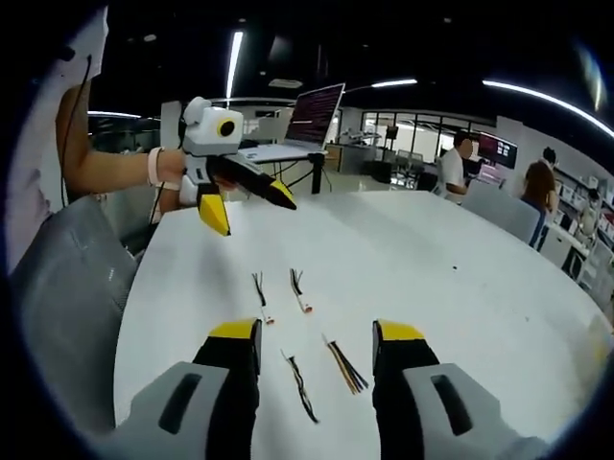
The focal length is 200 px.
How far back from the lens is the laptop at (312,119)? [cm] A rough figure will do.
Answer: 66 centimetres
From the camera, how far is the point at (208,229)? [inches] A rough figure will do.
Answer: 17 inches
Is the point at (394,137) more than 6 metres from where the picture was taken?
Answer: No
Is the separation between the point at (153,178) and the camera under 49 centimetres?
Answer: Yes
